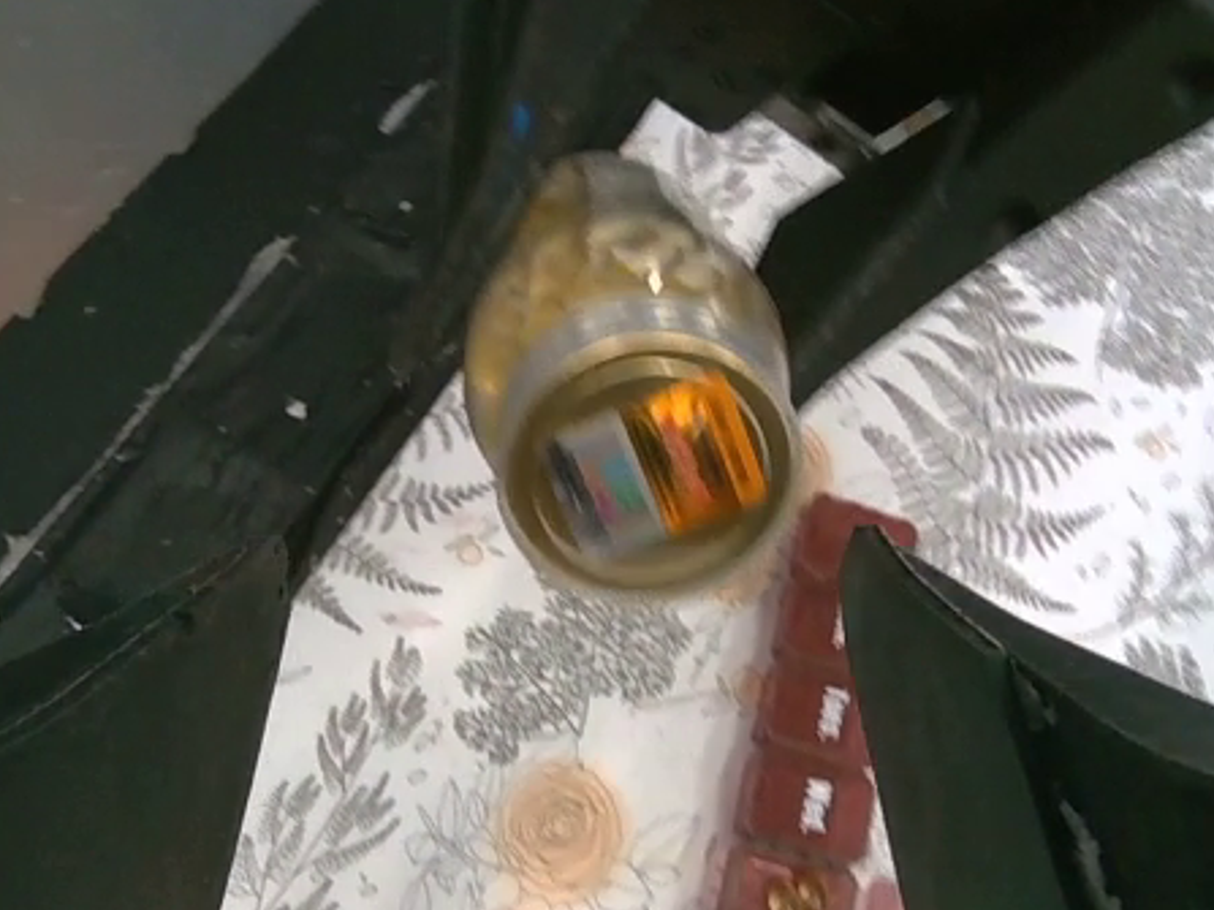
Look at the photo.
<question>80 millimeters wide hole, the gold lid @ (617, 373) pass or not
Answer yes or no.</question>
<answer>yes</answer>
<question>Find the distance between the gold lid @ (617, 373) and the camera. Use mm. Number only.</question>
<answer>131</answer>
